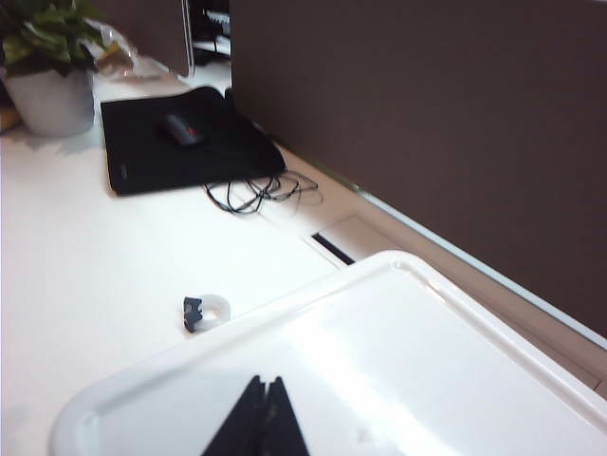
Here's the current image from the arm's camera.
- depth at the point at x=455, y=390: 16.0 cm.
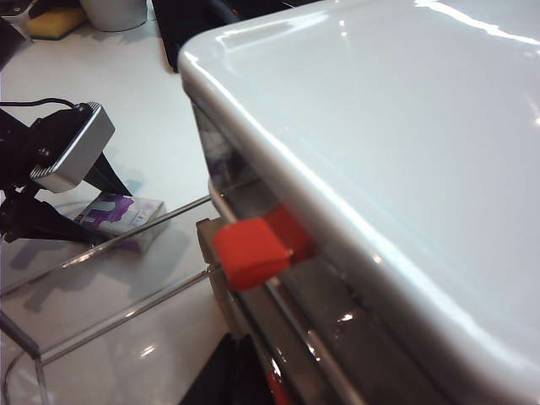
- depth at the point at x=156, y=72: 66.2 cm.
